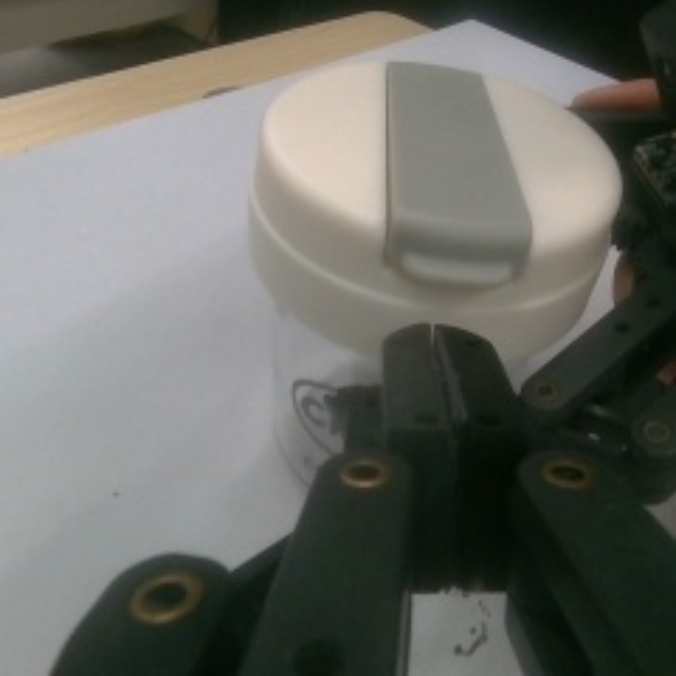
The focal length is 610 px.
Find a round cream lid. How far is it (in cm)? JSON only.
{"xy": [437, 192], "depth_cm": 11.1}
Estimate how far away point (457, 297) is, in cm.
10.2
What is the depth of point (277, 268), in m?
0.125
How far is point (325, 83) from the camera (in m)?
0.142
